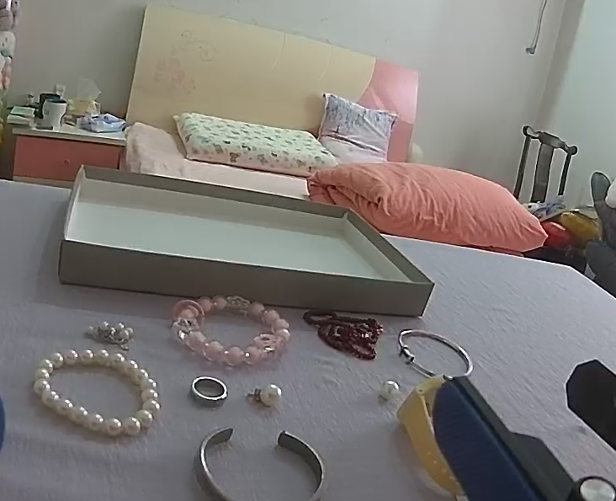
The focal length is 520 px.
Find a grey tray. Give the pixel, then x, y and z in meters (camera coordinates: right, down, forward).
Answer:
(139, 273), at (-0.125, 0.017, 0.371)

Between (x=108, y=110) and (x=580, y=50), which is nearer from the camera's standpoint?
(x=108, y=110)

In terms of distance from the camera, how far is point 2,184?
494mm

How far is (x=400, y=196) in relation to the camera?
58.99 inches

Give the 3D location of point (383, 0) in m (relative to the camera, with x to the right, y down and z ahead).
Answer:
(0.444, -1.324, 2.531)

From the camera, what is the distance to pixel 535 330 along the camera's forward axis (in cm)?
54.0

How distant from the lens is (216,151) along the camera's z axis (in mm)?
1973

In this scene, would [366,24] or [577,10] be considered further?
[577,10]

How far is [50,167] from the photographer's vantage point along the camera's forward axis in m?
1.888

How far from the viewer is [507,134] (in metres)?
3.238

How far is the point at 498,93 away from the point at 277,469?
3289 millimetres

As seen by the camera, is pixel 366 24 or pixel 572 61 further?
pixel 572 61

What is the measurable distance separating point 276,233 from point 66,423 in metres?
0.376

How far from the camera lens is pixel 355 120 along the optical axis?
2512 millimetres

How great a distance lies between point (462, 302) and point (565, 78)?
324.4cm

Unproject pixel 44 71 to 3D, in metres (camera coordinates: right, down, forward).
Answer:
(-1.163, -0.814, 2.008)

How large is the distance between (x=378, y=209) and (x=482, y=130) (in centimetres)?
200.7

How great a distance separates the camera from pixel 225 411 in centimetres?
28.6

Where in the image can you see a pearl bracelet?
(93, 391)
